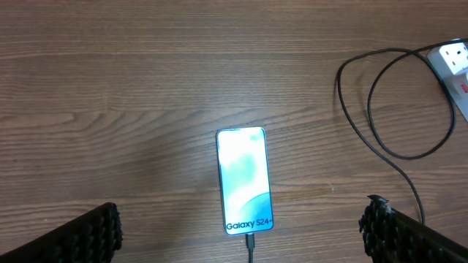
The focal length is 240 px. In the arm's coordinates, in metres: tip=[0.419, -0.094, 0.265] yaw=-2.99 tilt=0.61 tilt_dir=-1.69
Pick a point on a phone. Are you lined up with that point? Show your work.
Phone: pixel (243, 158)
Going straight down, the gripper lands at: (200, 176)
Offset right in the image: about 0.063 m
Offset up in the image: about 0.028 m
Image right, in the arm's axes = (cos(yaw), sin(yaw)) = (cos(-2.99), sin(-2.99)) = (-0.989, -0.151)
Image up, in the arm's axes = (-sin(yaw), cos(yaw)) = (0.151, -0.989)
Move = offset right * image right + offset up * image up = 0.063 * (-0.989, -0.151) + 0.028 * (0.151, -0.989) = (-0.058, -0.037) m
Target = tip + move = (0.419, -0.094) + (-0.058, -0.037) = (0.361, -0.131) m
Distance to move = sqrt((-0.058)^2 + (-0.037)^2) = 0.069 m
Lined up (within 0.02 m)? 0.069 >= 0.02, so no
